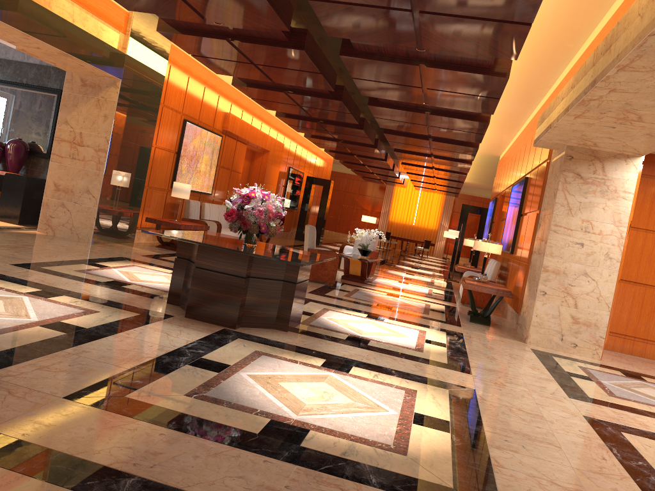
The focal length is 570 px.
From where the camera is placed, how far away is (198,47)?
840cm

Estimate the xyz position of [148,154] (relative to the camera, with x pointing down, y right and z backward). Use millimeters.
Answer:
(-1269, -3324, -10500)

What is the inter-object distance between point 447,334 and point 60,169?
22.3ft

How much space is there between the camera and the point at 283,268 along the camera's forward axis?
5.59 metres

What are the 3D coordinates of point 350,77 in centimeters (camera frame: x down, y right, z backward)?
(-310, 48, -1208)

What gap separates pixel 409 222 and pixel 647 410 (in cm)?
2719

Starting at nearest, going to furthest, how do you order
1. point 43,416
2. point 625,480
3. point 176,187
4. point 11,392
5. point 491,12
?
point 43,416 → point 11,392 → point 625,480 → point 491,12 → point 176,187

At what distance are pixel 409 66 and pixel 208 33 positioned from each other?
279 cm

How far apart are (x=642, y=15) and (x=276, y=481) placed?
12.2 feet

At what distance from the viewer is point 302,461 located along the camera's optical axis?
2.80m

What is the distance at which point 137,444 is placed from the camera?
8.67 ft

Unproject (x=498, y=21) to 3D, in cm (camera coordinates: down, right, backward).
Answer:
(-188, 160, -529)

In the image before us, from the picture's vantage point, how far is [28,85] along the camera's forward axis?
1078 centimetres

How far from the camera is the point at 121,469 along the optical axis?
2393 millimetres

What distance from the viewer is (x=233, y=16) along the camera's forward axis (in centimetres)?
664

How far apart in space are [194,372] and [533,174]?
306 inches

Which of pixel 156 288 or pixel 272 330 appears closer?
pixel 272 330

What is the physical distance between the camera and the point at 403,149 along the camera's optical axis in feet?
49.4

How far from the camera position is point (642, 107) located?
5.23 metres

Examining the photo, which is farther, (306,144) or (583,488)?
(306,144)

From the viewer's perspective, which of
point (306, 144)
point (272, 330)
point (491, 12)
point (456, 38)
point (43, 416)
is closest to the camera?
point (43, 416)

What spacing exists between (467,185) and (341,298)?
2399 cm

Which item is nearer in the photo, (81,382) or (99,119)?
(81,382)
